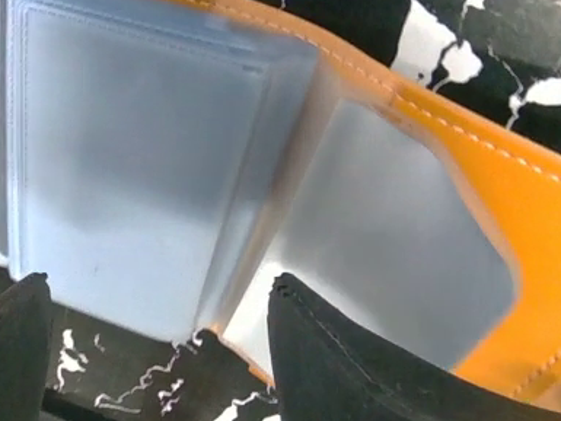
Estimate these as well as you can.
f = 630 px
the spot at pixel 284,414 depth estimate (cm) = 13.2
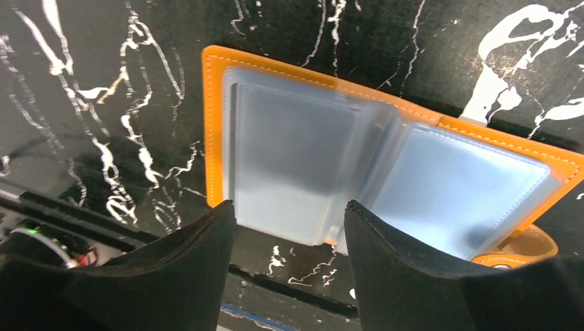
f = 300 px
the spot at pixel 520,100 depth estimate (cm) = 10.8
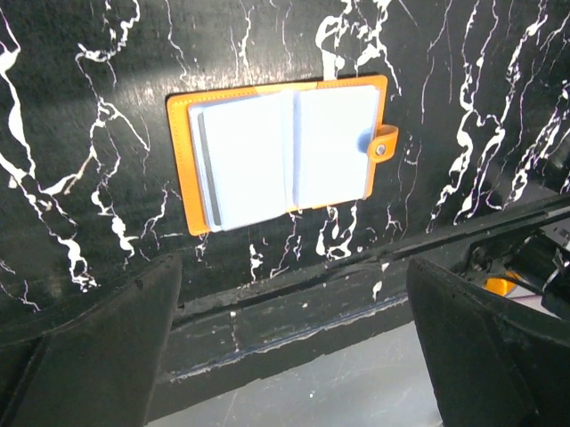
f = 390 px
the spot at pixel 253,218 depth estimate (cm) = 29.5
